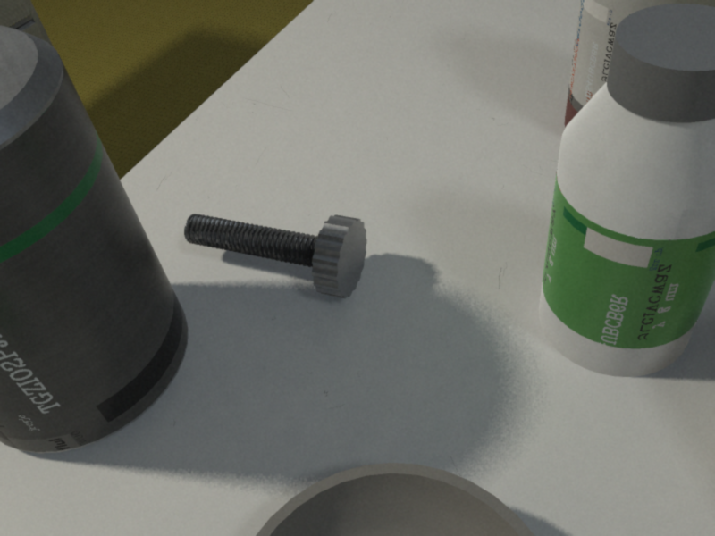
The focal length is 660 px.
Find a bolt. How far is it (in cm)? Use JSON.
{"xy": [328, 254], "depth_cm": 22.3}
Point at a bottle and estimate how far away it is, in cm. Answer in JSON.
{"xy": [636, 200], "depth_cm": 15.7}
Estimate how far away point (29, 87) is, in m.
0.151
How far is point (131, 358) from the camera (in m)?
0.198
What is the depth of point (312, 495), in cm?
17.2
